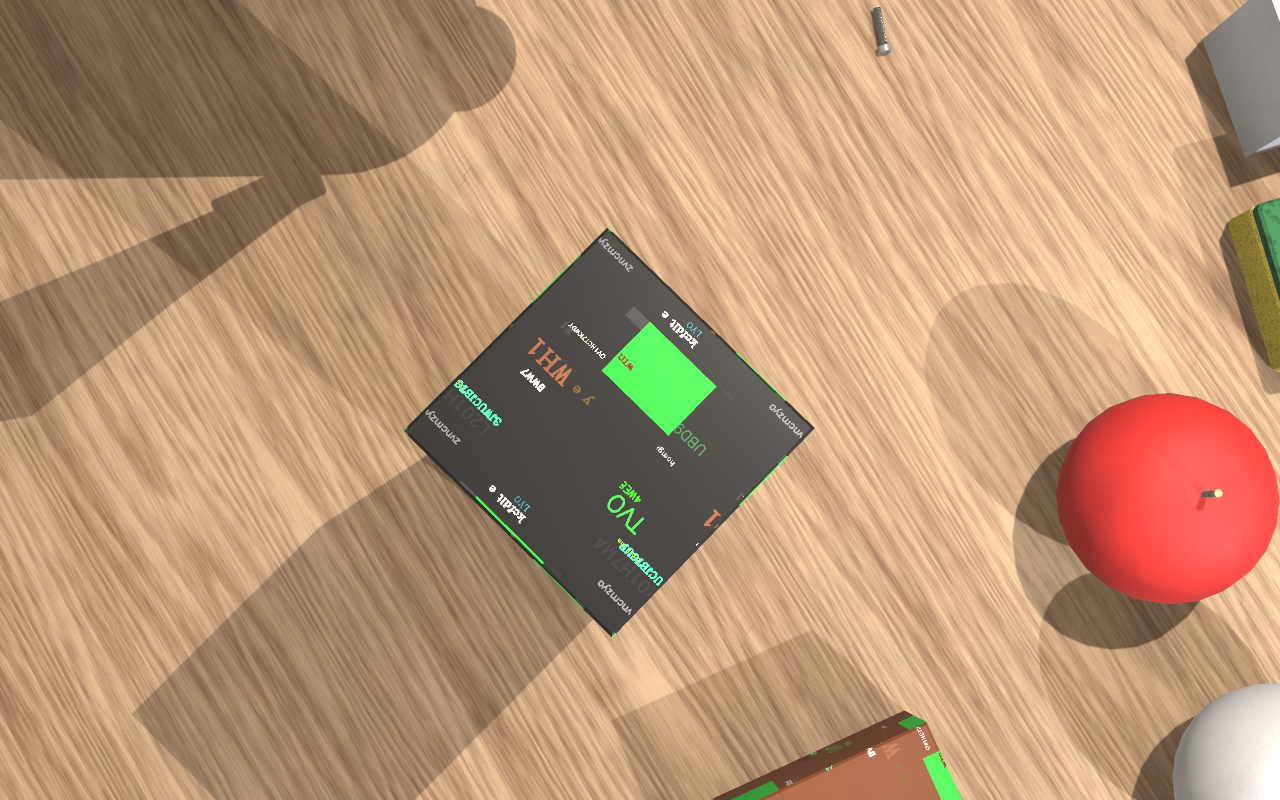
Query: How far does the camera sit from the box at 609,431? Reply in plain English.
Result: Seen from the camera, the box at 609,431 lies at a depth of 13.5 inches.
Query: What distance is there between the bolt at 881,32 and the box at 609,431? Reply in plain English.
Result: The 3D distance between the bolt at 881,32 and the box at 609,431 comes to 10.2 inches.
Query: Let me check the distance from the point at 1254,105 to the point at 727,533. Reply in plain English.
Result: The point at 727,533 lies at a distance from the point at 1254,105 of about 9.5 inches.
Query: Distance, the point at 51,649 to the point at 449,374? Reply in plain English.
Result: In the real scene, the point at 51,649 and the point at 449,374 are separated by 6.5 inches, point to point.
